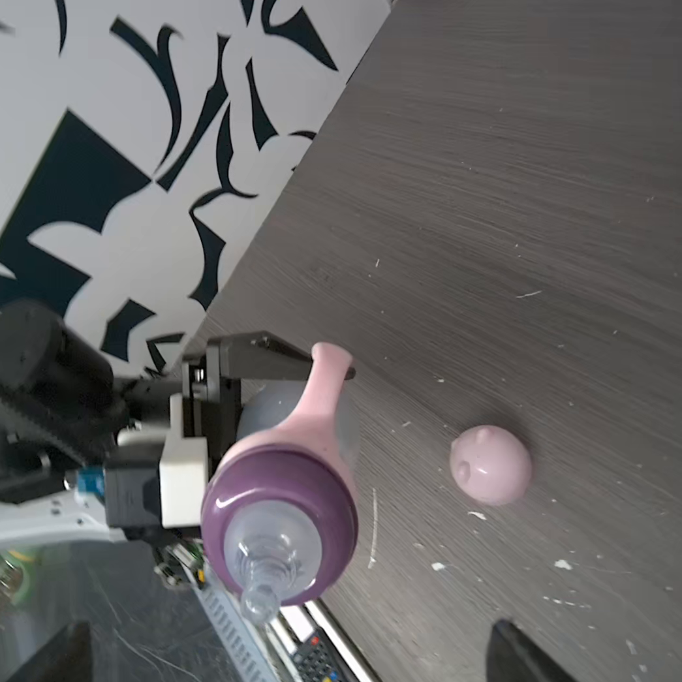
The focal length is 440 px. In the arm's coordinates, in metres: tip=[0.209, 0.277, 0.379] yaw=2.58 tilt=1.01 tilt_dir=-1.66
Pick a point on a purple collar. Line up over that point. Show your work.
Purple collar: pixel (279, 491)
Where the gripper would land: (551, 602)
Error right in the image ≈ -0.041 m
Error up in the image ≈ 0.042 m
Image right, in the arm's axes = (cos(yaw), sin(yaw)) = (cos(2.58), sin(2.58)) = (-0.846, 0.533)
Image up, in the arm's axes = (-sin(yaw), cos(yaw)) = (-0.533, -0.846)
Move = error right × image right + error up × image up = -0.041 × (-0.846, 0.533) + 0.042 × (-0.533, -0.846) = (0.012, -0.057) m
New position = tip + move = (0.209, 0.277) + (0.012, -0.057) = (0.221, 0.220) m
Distance to move = √(0.012² + (-0.057)²) = 0.058 m
Already lined up (within 0.02 m)? 0.058 ≥ 0.02, so no
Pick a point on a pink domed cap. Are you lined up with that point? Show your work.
Pink domed cap: pixel (490, 474)
Where the gripper would land: (551, 602)
Error right in the image ≈ -0.022 m
Error up in the image ≈ 0.096 m
Image right, in the arm's axes = (cos(yaw), sin(yaw)) = (cos(2.58), sin(2.58)) = (-0.846, 0.533)
Image up, in the arm's axes = (-sin(yaw), cos(yaw)) = (-0.533, -0.846)
Move = error right × image right + error up × image up = -0.022 × (-0.846, 0.533) + 0.096 × (-0.533, -0.846) = (-0.033, -0.093) m
New position = tip + move = (0.209, 0.277) + (-0.033, -0.093) = (0.176, 0.184) m
Distance to move = √((-0.033)² + (-0.093)²) = 0.099 m
Lined up (within 0.02 m)? 0.099 ≥ 0.02, so no
